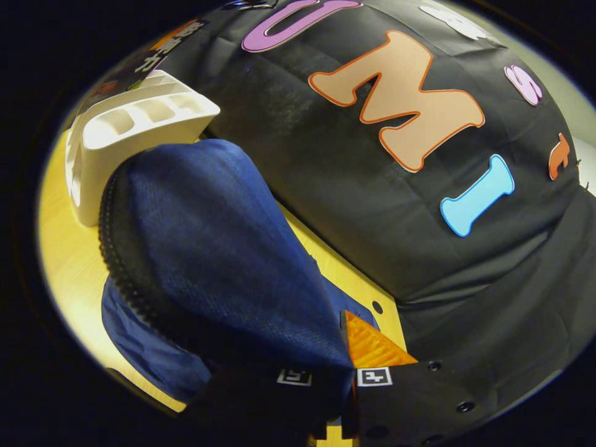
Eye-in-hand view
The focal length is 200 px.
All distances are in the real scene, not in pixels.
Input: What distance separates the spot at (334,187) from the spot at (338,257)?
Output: about 23.9 centimeters
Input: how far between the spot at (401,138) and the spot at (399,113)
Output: about 6.7 centimeters
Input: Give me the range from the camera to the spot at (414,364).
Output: about 5.3 centimeters
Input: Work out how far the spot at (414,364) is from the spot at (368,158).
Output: about 44.3 centimeters
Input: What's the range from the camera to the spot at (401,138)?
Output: about 36.0 centimeters
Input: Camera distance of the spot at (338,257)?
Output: about 56.7 centimeters
